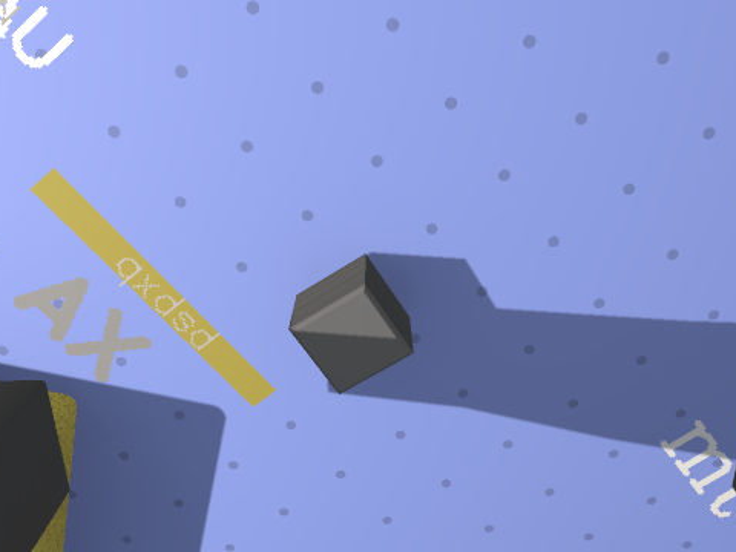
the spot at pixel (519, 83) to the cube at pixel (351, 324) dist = 5.2 centimeters
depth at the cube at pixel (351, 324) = 12.6 centimeters
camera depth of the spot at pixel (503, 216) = 13.5 centimeters
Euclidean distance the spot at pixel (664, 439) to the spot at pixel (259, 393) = 9.0 centimeters
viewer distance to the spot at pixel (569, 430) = 15.4 centimeters
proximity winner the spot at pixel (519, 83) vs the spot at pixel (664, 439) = the spot at pixel (519, 83)
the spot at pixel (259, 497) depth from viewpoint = 16.2 centimeters
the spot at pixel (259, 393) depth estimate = 15.1 centimeters
